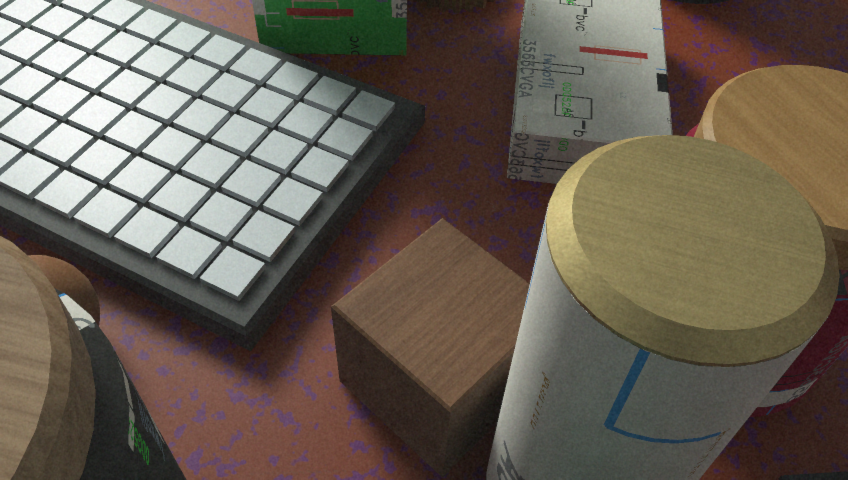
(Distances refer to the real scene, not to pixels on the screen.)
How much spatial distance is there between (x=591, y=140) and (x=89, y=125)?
20.0 centimetres

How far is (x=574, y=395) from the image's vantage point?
15.5 centimetres

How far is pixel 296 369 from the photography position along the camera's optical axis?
10.73 inches

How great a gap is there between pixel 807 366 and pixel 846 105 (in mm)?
76

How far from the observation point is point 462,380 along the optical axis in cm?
21.8

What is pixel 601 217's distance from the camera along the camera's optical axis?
0.143 metres

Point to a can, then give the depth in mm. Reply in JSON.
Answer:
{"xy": [659, 311], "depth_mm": 131}

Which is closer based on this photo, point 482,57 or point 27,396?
point 27,396

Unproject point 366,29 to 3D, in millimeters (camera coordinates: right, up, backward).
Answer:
(-26, 97, -364)

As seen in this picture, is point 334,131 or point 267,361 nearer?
point 267,361

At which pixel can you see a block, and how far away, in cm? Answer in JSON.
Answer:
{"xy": [432, 342], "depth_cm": 22.5}

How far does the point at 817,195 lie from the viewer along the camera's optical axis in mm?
197

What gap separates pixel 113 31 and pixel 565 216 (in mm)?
283

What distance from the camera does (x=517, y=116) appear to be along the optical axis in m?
0.313

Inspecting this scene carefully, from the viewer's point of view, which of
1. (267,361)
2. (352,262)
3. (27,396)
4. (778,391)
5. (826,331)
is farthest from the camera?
(352,262)

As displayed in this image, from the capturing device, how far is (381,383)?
240 mm

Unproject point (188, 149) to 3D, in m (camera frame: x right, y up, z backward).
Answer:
(-0.093, 0.036, -0.312)

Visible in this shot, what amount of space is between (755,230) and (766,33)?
294mm

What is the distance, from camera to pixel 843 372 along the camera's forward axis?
278 mm
